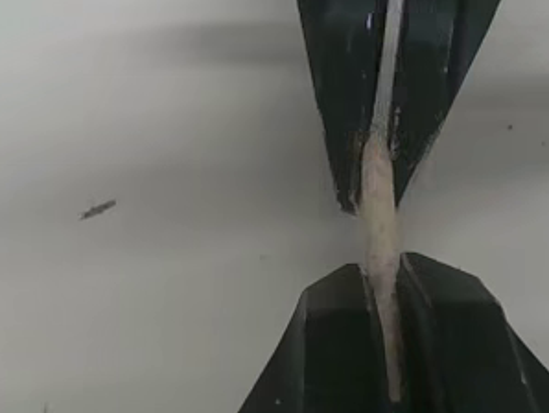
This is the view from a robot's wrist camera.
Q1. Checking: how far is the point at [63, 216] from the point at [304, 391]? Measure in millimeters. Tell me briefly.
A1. Just about 104 millimeters.

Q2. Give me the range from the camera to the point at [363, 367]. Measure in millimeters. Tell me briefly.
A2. Looks like 69 millimeters.

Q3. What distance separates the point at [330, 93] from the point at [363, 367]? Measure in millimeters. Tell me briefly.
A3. ~54 millimeters

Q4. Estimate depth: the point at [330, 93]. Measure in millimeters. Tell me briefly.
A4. 112 millimeters, roughly.

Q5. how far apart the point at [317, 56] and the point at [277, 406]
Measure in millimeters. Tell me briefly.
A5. Looks like 61 millimeters.

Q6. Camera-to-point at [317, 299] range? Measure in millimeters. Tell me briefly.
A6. Roughly 81 millimeters from the viewpoint.

